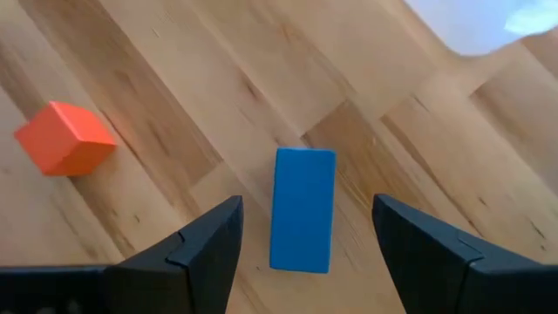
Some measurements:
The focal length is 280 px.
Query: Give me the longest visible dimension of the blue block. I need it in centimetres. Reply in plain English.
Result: Judging from the image, the blue block is about 6.0cm long.
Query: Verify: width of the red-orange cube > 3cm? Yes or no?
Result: Yes.
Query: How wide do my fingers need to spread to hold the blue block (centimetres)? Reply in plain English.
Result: The blue block is approximately 2.9cm in width.
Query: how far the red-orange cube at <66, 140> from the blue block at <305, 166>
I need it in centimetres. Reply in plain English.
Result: The blue block at <305, 166> lies at a distance from the red-orange cube at <66, 140> of about 13.1cm.
